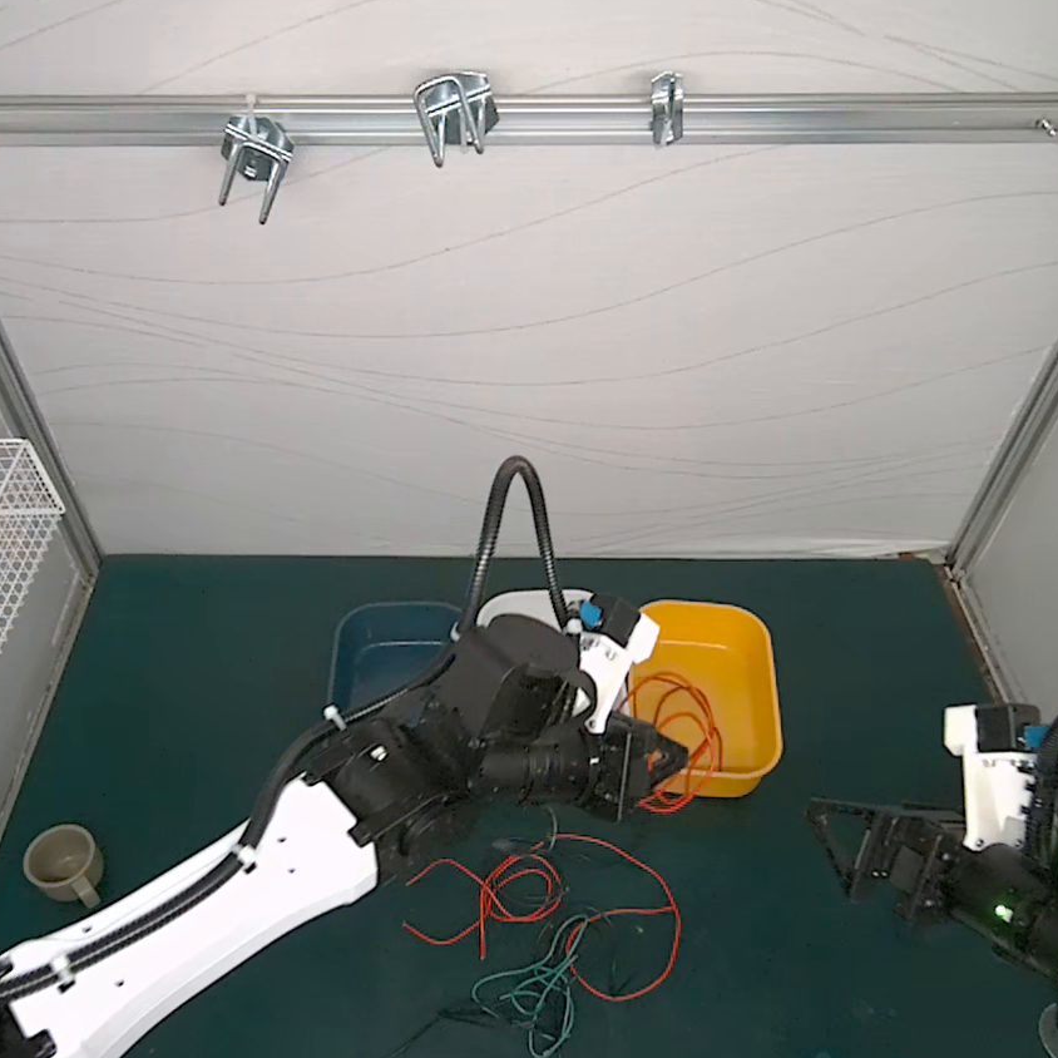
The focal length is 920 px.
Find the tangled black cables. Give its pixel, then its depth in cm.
(475, 1007), 85.5 cm
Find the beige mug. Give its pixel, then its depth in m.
(62, 861), 0.930 m
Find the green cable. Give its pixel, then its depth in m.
(542, 994), 0.835 m
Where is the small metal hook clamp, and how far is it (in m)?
(667, 118), 0.795 m
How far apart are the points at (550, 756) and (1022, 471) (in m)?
0.873
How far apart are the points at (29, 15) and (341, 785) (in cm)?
74.2
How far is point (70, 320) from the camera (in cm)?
99.0
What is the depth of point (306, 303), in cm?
96.9
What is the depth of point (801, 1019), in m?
0.853
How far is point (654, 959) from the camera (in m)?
0.876
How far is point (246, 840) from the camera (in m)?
0.470
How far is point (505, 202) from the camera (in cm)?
89.7
